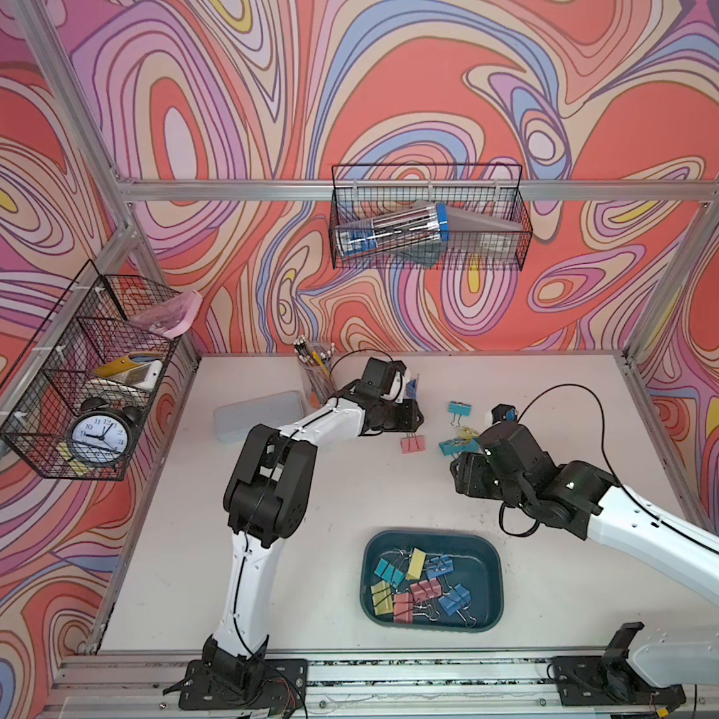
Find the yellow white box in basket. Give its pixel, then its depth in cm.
(141, 368), 75.9 cm
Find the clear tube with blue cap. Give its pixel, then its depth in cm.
(426, 224), 79.7 cm
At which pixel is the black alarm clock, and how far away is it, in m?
(101, 436), 0.689 m
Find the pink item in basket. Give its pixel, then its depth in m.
(170, 318), 0.784 m
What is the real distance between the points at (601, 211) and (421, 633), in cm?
91.3
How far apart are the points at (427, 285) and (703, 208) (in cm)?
58.5
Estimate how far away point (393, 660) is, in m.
0.78
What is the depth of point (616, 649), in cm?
66.5
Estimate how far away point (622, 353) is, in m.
1.26
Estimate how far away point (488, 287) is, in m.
1.12
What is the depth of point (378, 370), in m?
0.83
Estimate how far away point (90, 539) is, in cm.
85.1
